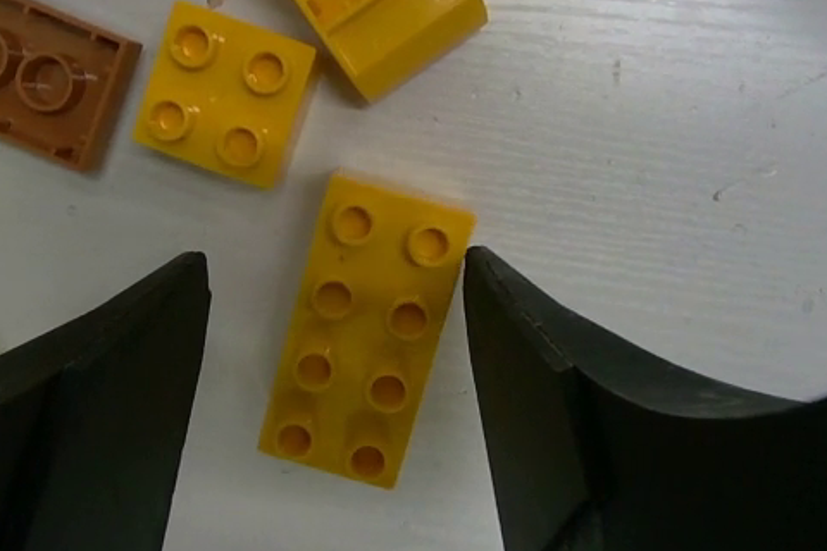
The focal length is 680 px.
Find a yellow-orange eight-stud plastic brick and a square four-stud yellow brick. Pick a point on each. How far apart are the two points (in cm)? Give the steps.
Yellow-orange eight-stud plastic brick: pixel (366, 329), depth ≈ 14.3 cm
Square four-stud yellow brick: pixel (224, 93), depth ≈ 14.1 cm
Offset across the image ≈ 5.7 cm
Depth offset = 14.3 − 14.1 = 0.2 cm
Straight-line distance = √(offset across the image² + depth offset²) = √(5.7² + 0.2²) = 5.7 cm
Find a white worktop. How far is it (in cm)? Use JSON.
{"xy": [702, 16], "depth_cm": 15.2}
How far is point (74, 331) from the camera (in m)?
0.098
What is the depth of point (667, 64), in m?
0.153
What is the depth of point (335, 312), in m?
0.141
